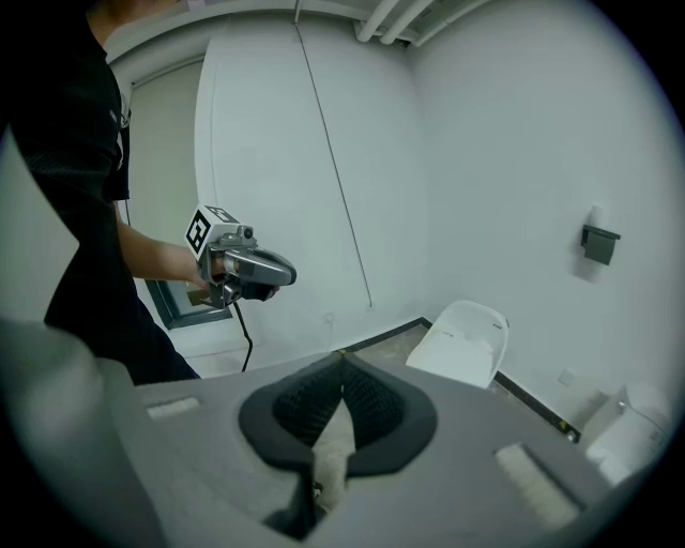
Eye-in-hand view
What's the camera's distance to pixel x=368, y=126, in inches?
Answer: The camera is 34.1 inches from pixel x=368, y=126.
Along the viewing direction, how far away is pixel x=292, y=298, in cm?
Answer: 104.1 centimeters from the camera.
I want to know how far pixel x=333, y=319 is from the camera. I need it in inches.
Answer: About 47.1 inches from the camera.
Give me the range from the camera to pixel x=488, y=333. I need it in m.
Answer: 0.665 meters, roughly.
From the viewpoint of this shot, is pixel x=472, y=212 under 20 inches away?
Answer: no
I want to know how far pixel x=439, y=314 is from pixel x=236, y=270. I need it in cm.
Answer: It comes to 158.8 centimeters.
